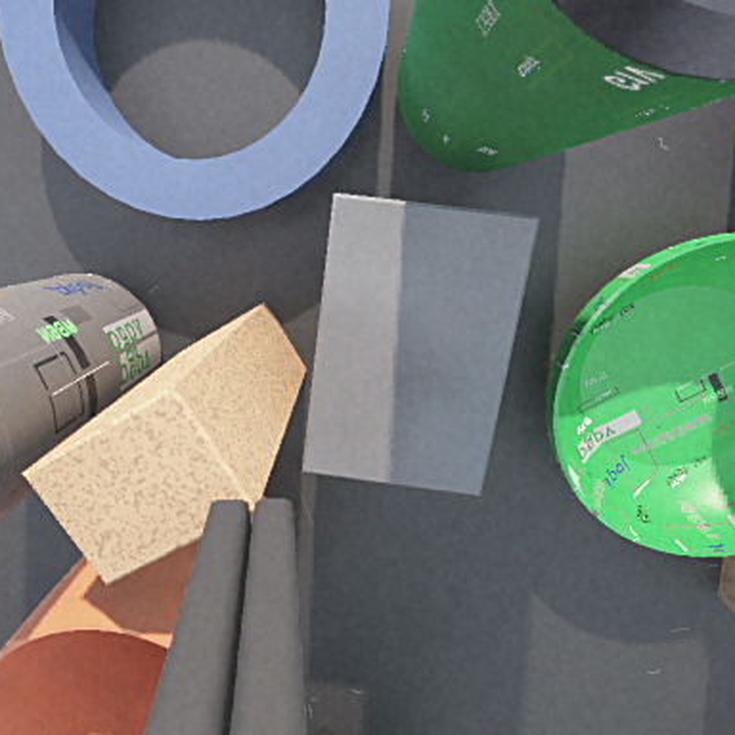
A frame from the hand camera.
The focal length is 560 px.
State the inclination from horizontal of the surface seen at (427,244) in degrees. 0
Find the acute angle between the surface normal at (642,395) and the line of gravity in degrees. 0
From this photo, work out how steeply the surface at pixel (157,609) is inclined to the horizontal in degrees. 90
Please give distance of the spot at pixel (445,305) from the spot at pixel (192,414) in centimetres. 6.3
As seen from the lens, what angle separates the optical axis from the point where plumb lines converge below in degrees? 15
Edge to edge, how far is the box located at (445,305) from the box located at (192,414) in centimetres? 0.6
